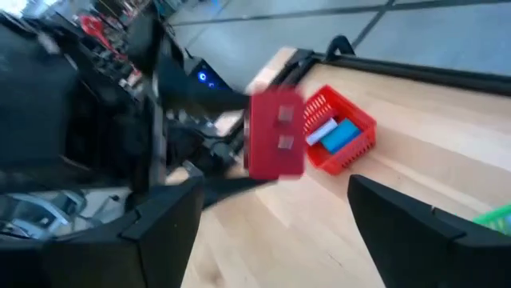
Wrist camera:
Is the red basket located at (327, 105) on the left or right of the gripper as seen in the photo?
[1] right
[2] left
1
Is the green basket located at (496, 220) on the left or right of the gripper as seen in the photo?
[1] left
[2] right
2
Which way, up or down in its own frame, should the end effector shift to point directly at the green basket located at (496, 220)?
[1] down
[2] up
1
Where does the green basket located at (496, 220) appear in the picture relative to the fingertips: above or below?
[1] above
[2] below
2
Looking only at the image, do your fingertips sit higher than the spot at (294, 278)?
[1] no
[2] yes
2
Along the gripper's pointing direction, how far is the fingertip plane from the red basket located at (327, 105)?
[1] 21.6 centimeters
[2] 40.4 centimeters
2
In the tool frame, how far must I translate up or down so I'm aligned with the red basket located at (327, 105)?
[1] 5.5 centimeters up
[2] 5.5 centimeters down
2
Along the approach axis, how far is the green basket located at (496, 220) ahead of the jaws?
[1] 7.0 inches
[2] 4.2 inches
2
